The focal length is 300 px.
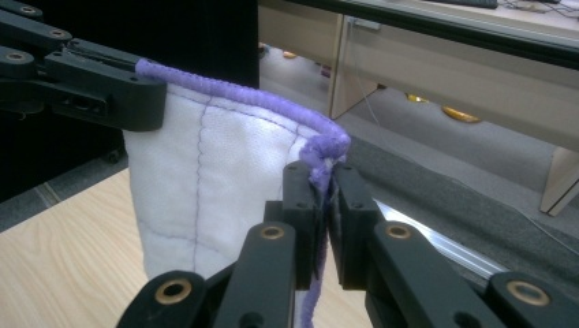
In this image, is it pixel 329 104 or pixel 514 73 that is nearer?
pixel 514 73

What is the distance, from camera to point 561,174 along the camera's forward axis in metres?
1.349

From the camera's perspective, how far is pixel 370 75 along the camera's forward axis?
63.21 inches

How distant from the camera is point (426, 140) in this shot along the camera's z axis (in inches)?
69.22

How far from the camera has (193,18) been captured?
115.2 centimetres

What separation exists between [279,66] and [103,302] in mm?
2297

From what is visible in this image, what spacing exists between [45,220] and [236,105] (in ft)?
1.762

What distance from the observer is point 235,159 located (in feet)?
0.388

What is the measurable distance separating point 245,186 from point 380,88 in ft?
7.594

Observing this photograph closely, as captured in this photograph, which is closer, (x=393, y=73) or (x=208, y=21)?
(x=208, y=21)

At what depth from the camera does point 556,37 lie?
0.729 m

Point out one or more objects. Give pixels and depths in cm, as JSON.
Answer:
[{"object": "cloth", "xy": [205, 178], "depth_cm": 12.5}, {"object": "desk", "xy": [477, 75], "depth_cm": 127.0}]

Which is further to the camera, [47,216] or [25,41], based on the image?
[47,216]

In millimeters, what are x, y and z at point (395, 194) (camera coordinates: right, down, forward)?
(508, 147, 1416)

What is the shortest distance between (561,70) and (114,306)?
1.515m

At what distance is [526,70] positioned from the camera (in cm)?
115.2

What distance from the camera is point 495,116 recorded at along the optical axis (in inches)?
51.70

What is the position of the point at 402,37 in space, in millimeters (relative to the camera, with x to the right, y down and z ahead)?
(530, -591, 1382)
